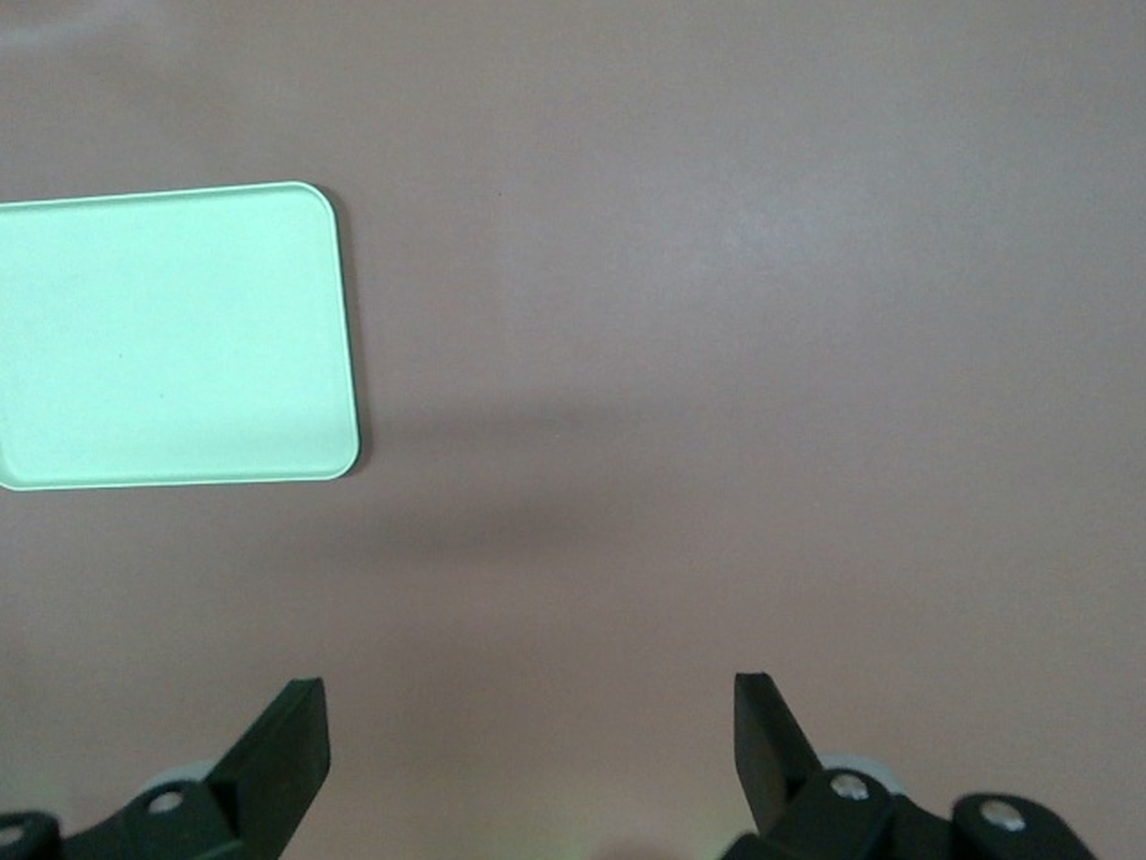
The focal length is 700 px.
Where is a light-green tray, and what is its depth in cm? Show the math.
Location: (176, 353)
Edges: (169, 192), (179, 482)
Size in the image = √((179 − 169)² + (482 − 192)²) = 290 px
True size ≈ 26.8 cm
Distance = focal length × true size / size in the image = 700 × 26.8 / 290 = 64.7 cm
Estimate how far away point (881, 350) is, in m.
0.591
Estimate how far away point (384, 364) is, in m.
0.630
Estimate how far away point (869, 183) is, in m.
0.568
